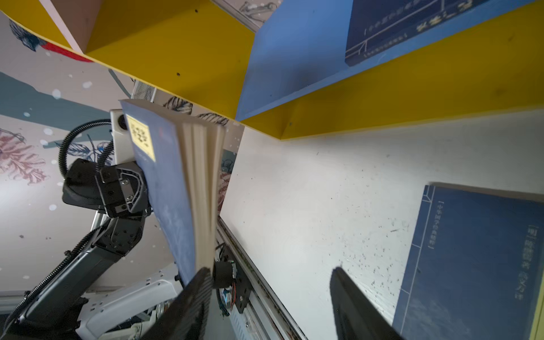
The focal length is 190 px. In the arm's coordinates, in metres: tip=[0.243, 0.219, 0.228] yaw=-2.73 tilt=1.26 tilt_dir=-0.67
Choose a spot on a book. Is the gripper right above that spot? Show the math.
Book: pixel (471, 286)
Where the gripper would land: (432, 280)
Offset right in the image ≈ 0.028 m
Offset up in the image ≈ -0.005 m
Image right, in the arm's axes = (cos(yaw), sin(yaw)) = (cos(-2.73), sin(-2.73)) = (-0.916, -0.400)
Image up, in the arm's axes = (-sin(yaw), cos(yaw)) = (0.400, -0.916)
Move = offset right × image right + offset up × image up = 0.028 × (-0.916, -0.400) + (-0.005) × (0.400, -0.916) = (-0.028, -0.007) m
Goal = tip + move = (0.243, 0.219) + (-0.028, -0.007) = (0.215, 0.212) m
Distance to move = √((-0.028)² + (-0.007)²) = 0.029 m
Lined up (within 0.02 m)? 0.029 ≥ 0.02, so no
